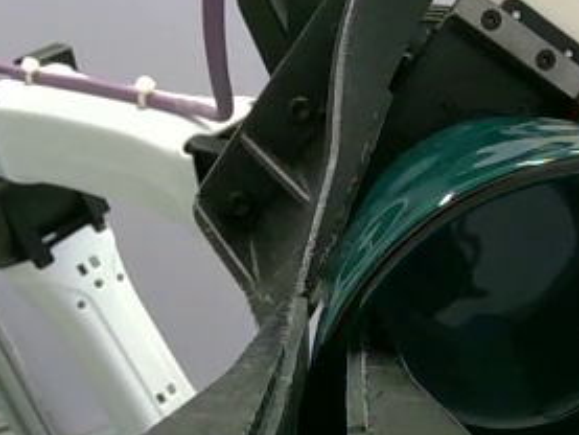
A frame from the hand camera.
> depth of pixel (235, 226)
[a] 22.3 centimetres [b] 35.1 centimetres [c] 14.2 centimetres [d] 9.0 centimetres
a
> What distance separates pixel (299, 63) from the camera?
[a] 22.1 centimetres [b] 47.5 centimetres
a
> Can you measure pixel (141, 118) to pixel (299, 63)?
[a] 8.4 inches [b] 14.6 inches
a
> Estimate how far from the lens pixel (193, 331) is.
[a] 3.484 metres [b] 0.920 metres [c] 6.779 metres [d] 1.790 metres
b
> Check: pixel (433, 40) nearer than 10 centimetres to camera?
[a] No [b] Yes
a
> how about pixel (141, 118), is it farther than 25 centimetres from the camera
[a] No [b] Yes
b
